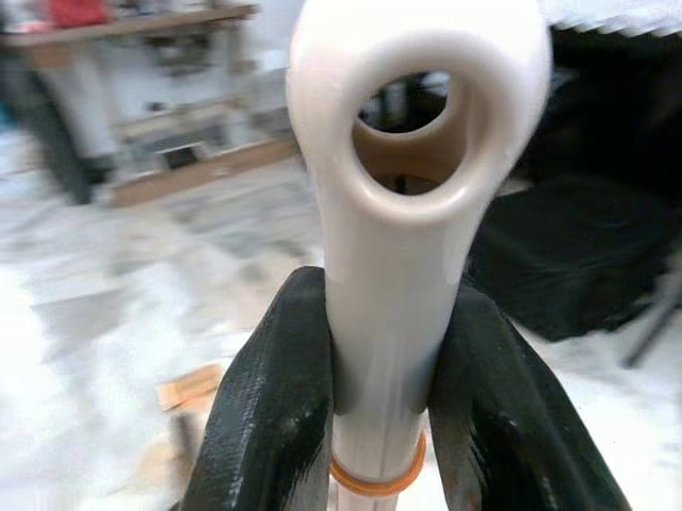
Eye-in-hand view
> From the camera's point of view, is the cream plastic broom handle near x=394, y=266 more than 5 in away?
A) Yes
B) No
B
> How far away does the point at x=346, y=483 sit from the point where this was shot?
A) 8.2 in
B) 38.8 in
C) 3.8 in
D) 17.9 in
C
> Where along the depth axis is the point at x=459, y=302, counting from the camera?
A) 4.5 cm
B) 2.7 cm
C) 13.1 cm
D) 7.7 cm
D
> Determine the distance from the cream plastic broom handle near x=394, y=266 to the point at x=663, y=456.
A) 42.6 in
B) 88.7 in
A
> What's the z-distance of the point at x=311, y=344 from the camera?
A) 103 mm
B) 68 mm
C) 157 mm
B
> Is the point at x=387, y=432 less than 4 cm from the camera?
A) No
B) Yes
A
